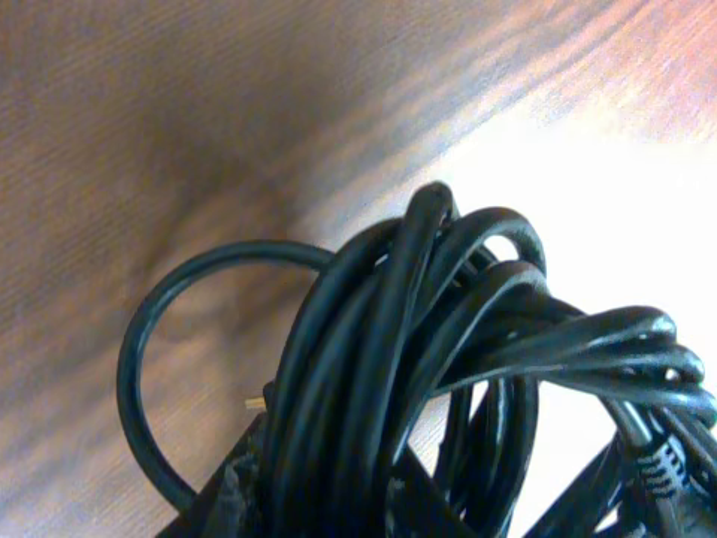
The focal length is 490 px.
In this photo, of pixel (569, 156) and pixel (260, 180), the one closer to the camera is pixel (260, 180).
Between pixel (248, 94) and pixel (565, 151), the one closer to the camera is pixel (248, 94).
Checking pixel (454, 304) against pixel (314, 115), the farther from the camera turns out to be pixel (314, 115).
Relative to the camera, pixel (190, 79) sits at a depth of 13.2 cm.
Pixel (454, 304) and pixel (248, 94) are 9.0 cm apart.
